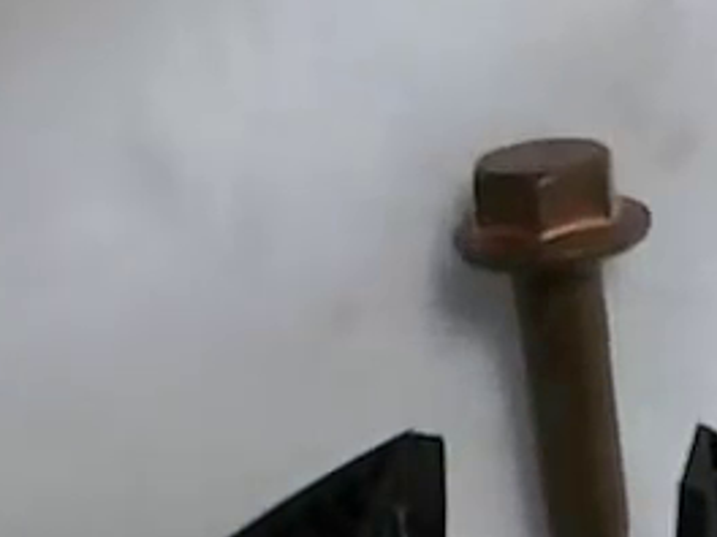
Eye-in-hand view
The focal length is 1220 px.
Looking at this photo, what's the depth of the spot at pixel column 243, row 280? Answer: It's roughly 0.138 m from the lens.
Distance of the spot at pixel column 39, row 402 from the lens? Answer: Roughly 0.144 m.
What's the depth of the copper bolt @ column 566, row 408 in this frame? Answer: Depth: 0.129 m.
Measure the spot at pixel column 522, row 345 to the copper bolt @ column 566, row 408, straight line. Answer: About 0.008 m.
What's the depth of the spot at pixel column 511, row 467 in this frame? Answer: The depth is 0.140 m.
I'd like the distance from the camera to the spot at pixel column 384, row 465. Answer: Roughly 0.124 m from the viewpoint.
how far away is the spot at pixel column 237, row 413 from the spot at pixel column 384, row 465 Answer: The distance is about 0.025 m.
